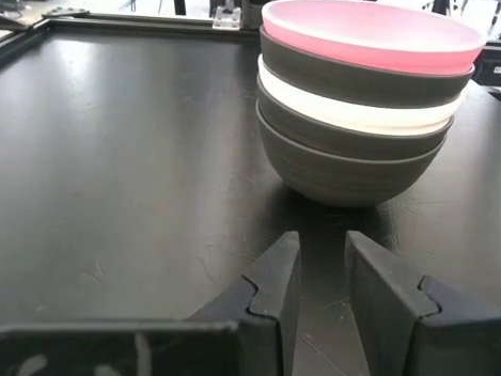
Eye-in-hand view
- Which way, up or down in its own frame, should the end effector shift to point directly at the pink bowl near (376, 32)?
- Move up.
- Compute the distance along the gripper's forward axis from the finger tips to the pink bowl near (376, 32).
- 21.4 centimeters in the pointing direction.
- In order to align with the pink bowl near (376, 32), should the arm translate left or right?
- Right, that's it.
